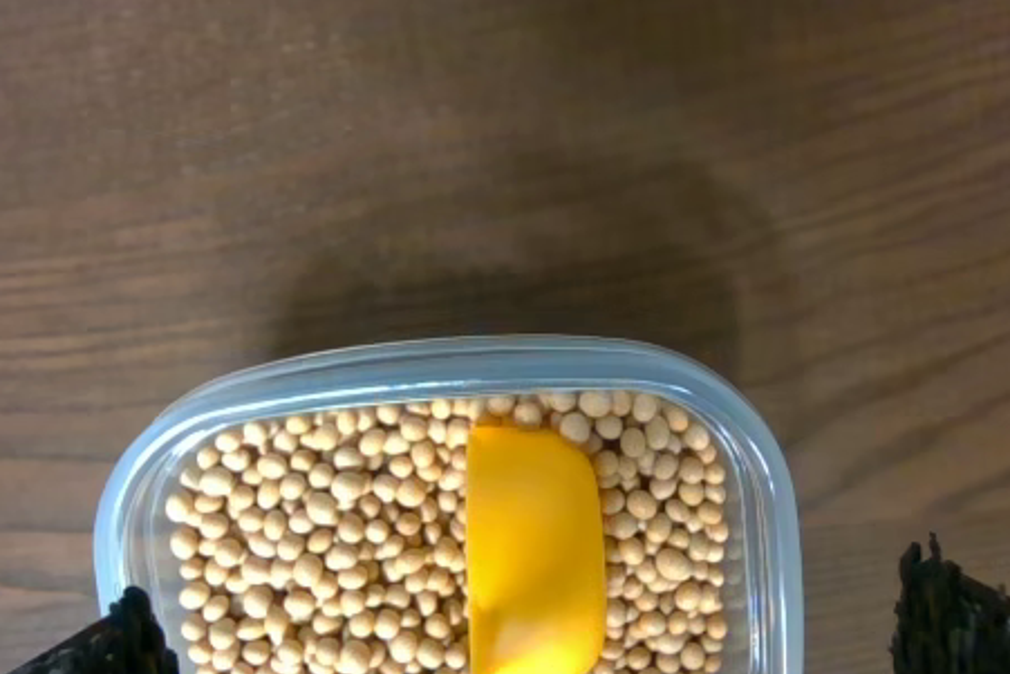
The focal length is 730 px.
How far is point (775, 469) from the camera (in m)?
0.161
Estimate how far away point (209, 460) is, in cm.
17.5
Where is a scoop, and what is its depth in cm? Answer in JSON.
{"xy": [534, 511], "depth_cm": 16.6}
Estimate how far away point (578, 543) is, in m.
0.168
